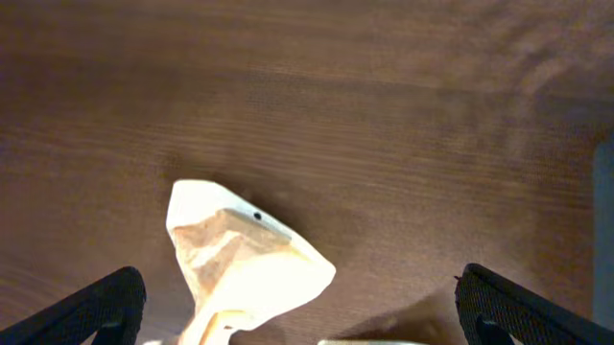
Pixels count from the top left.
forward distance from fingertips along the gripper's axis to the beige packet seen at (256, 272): 10.7 centimeters
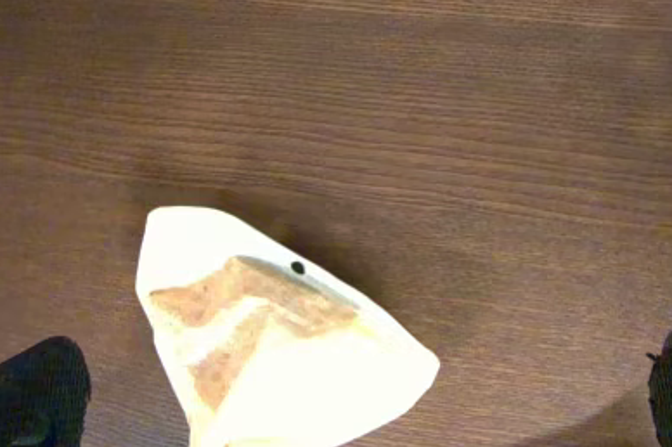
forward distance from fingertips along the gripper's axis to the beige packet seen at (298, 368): 10.5 centimeters
